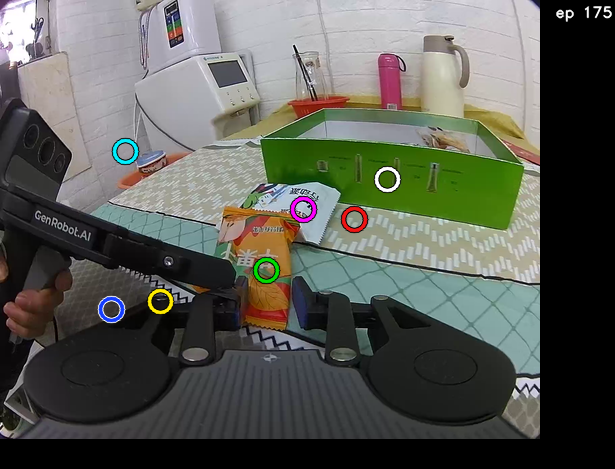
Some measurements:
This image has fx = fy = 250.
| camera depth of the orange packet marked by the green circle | 168mm |
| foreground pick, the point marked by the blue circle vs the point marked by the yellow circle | The point marked by the yellow circle |
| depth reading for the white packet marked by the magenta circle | 215mm |
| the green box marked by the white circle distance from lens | 218mm |
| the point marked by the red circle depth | 233mm |
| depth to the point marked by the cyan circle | 952mm |
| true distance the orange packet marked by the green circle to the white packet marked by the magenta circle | 71mm |
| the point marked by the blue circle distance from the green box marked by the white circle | 275mm |
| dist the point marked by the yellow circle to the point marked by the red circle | 193mm |
